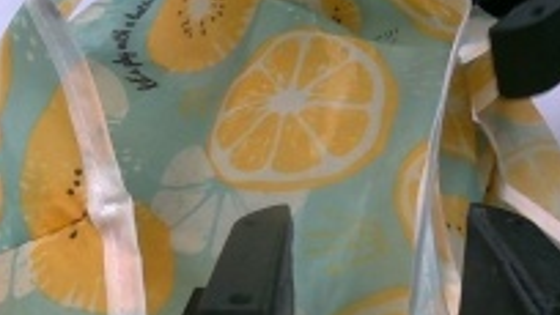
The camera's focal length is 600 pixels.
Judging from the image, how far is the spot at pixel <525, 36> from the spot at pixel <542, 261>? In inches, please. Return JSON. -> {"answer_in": 3.2}
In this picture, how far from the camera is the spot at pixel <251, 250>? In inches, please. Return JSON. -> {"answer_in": 3.3}
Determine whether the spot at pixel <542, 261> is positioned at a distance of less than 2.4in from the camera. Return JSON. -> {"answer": false}
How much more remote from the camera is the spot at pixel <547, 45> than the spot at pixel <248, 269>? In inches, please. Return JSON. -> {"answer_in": 2.5}
